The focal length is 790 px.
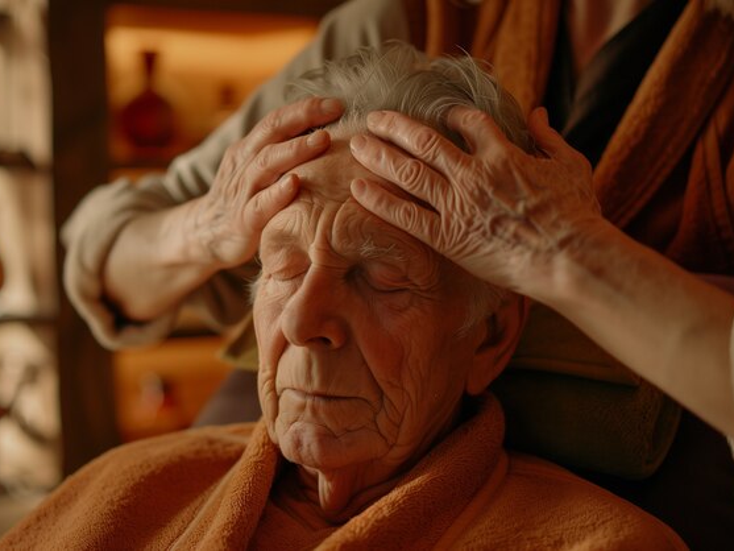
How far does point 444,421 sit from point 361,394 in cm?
16

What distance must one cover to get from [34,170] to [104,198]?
4.32 ft

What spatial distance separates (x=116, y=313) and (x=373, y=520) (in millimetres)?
909

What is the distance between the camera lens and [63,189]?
9.15 feet

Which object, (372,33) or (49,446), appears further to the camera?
(49,446)

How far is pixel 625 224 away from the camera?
1312 millimetres

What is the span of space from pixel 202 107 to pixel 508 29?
2187 mm

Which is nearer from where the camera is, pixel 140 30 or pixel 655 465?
pixel 655 465

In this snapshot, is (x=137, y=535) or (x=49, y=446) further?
(x=49, y=446)

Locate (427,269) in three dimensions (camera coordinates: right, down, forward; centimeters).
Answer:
(7, -1, 97)

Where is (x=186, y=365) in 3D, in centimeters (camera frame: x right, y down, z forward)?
(-78, 39, 346)

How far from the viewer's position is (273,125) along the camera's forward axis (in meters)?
1.07

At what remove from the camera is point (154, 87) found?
3.18 metres

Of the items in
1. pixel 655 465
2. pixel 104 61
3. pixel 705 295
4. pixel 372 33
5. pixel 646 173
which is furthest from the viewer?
pixel 104 61

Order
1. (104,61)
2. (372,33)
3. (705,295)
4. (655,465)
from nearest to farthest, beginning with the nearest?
(705,295) < (655,465) < (372,33) < (104,61)

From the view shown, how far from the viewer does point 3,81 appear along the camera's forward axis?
289 centimetres

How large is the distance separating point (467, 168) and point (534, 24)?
2.39 ft

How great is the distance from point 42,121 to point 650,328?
98.1 inches

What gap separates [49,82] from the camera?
2725 mm

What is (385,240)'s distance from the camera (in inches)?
37.6

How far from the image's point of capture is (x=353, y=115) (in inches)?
40.8

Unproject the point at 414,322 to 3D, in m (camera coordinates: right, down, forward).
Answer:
(0.06, 0.06, 0.98)

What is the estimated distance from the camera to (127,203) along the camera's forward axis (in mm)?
1599
